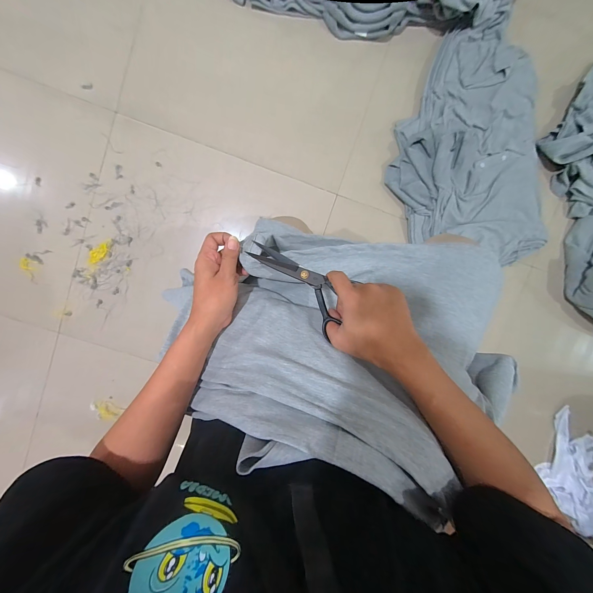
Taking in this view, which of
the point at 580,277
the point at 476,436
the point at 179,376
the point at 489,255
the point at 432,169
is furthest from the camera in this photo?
the point at 580,277

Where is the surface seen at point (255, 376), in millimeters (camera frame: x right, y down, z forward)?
(-54, 105, 338)

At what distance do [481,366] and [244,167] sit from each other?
719 millimetres

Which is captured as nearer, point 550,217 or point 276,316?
point 276,316

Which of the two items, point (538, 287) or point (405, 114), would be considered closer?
point (405, 114)

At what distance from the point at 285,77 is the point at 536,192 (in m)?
0.73

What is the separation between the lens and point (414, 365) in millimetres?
306

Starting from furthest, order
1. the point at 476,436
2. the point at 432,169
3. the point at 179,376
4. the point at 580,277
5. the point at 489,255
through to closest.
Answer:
the point at 580,277
the point at 432,169
the point at 489,255
the point at 179,376
the point at 476,436

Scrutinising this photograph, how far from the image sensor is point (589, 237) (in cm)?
69.3

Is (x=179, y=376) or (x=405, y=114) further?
(x=405, y=114)

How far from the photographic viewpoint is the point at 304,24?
63.4cm

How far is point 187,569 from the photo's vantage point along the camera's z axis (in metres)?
0.17

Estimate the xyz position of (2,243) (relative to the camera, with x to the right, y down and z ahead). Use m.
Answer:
(-0.767, -0.139, 0.675)

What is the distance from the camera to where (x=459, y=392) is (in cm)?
31.1

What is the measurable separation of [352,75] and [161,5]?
486mm

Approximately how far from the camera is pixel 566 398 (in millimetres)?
789

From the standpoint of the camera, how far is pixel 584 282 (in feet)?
2.29

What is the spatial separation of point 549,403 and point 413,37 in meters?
1.10

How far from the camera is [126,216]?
2.236 feet

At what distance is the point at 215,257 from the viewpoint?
38.5 centimetres

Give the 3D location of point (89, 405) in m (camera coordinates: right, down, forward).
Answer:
(-0.572, 0.301, 0.714)

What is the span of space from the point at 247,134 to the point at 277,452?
2.419 feet

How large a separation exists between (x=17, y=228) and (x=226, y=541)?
90.3 centimetres
